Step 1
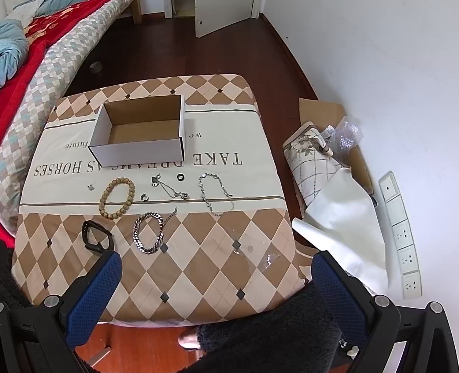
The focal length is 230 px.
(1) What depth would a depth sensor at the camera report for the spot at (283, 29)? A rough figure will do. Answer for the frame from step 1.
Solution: 142 cm, roughly.
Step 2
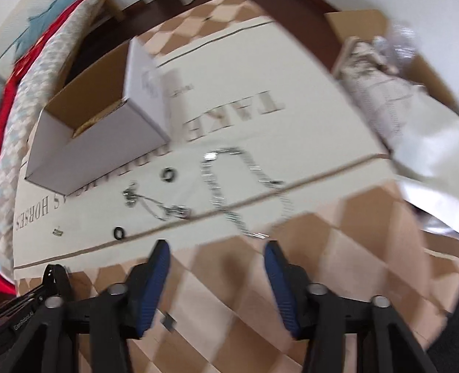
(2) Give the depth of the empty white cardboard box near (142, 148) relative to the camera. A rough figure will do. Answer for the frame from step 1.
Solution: Close to 38 cm.
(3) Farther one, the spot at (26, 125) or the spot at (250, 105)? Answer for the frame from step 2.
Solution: Probably the spot at (26, 125).
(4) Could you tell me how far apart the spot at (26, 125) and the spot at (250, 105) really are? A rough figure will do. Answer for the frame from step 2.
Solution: Approximately 65 cm.
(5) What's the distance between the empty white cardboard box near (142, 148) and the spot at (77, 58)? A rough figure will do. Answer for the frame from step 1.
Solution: Estimated: 72 cm.
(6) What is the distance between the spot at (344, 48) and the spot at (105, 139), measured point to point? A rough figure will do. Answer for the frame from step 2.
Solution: That's roughly 64 cm.
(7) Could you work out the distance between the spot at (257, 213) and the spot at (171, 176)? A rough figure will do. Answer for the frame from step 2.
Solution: Approximately 9 cm.
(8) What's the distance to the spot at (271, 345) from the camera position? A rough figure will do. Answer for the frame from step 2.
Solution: It's 14 cm away.
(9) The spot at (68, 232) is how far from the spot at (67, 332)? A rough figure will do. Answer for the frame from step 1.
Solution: Around 39 cm, point to point.
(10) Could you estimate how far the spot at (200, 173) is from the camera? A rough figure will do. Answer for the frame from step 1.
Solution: 43 cm or so.
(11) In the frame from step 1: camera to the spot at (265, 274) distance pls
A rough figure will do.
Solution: Its depth is about 35 cm.
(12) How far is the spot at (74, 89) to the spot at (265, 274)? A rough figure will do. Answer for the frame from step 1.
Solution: The distance is about 159 cm.
